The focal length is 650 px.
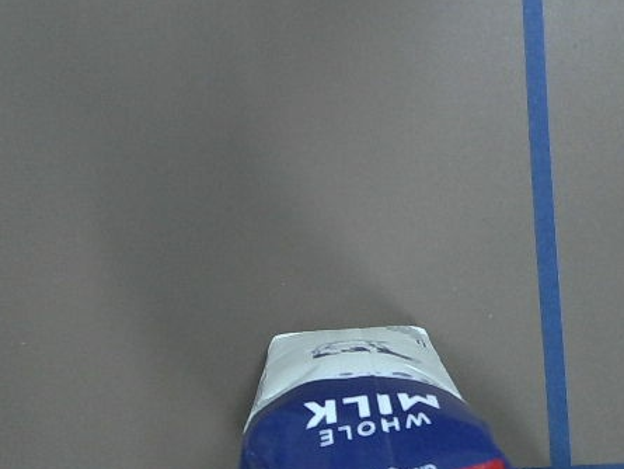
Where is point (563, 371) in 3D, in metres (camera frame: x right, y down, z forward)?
(0.124, 0.068, 0.315)

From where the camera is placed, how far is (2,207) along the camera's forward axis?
13.17 inches

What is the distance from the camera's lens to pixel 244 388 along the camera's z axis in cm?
32.2

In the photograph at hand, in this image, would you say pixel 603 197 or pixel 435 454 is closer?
pixel 435 454

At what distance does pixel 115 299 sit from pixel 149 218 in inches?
1.71

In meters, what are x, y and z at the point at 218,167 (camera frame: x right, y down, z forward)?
(-0.047, -0.033, 0.329)

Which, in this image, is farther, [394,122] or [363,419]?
[394,122]

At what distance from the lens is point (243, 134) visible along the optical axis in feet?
1.08

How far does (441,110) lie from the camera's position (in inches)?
12.79

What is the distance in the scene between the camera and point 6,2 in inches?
13.41

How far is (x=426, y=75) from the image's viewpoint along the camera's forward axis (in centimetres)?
32.6

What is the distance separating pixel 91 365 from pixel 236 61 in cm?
16.7

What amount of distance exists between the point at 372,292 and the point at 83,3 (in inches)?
8.11

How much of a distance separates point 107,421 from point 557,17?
30.1cm

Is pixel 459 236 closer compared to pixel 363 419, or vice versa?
pixel 363 419

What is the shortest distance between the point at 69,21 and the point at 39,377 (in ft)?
0.58

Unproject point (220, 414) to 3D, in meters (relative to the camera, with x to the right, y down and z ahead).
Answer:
(-0.045, 0.089, 0.322)

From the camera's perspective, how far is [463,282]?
31.9 centimetres

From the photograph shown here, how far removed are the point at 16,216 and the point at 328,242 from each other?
156mm

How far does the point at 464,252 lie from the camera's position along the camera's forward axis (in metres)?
0.32

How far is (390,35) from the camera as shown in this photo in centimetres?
32.9
